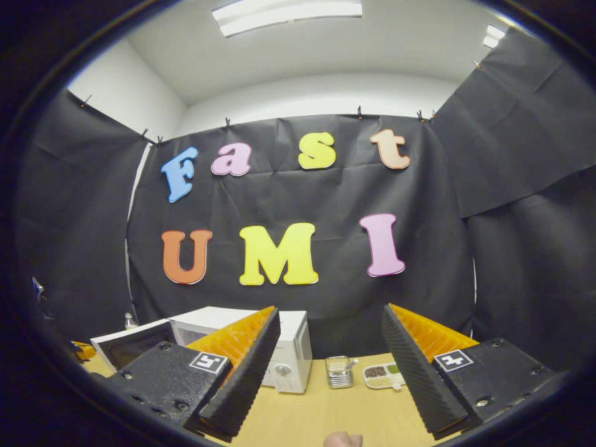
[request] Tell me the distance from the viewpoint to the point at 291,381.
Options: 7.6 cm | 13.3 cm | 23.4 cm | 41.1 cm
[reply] 41.1 cm
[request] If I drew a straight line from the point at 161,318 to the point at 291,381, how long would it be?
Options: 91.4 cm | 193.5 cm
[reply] 91.4 cm
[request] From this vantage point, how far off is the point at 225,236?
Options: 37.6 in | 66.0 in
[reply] 37.6 in
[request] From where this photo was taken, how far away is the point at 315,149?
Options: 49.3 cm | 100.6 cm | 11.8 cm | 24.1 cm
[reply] 100.6 cm
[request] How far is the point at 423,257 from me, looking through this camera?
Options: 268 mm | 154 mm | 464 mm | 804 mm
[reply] 804 mm
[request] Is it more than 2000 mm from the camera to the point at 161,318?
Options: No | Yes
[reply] No
